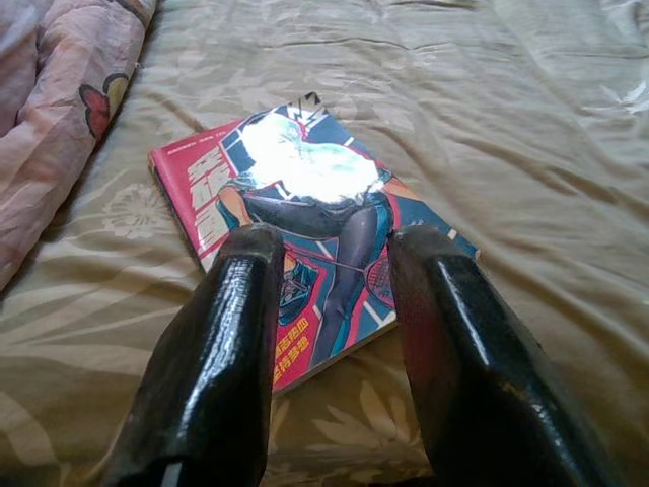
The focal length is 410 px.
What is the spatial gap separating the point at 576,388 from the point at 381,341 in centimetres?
11.9

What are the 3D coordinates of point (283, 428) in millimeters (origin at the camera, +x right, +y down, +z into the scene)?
(-22, 107, 227)

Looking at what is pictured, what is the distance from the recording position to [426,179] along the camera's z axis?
0.312 meters

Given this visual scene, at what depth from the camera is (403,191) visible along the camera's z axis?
0.279 meters

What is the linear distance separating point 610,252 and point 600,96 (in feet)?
0.655

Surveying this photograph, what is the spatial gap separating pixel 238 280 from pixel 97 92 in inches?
13.04

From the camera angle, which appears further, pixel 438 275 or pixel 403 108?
pixel 403 108

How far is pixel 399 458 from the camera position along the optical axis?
237mm

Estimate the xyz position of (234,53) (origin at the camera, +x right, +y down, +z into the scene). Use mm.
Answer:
(-91, -188, 416)

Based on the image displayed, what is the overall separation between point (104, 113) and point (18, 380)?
0.210 metres

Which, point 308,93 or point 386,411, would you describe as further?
point 308,93

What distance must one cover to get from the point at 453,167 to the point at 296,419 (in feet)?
0.715

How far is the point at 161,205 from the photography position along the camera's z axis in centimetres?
28.2

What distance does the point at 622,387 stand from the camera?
237mm

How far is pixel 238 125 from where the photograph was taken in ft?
1.073

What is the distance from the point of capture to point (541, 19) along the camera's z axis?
489 millimetres

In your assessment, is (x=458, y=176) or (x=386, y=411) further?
(x=458, y=176)

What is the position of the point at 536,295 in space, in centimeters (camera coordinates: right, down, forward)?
(13.5, 3.7, 25.4)

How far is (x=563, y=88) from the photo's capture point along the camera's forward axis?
39.7 centimetres

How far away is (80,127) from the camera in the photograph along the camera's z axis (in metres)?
0.301

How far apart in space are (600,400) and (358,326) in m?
0.152

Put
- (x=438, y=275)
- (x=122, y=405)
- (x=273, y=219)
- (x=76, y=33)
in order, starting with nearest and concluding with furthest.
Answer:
(x=438, y=275), (x=122, y=405), (x=273, y=219), (x=76, y=33)

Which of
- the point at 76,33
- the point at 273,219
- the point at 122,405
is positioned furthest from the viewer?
the point at 76,33
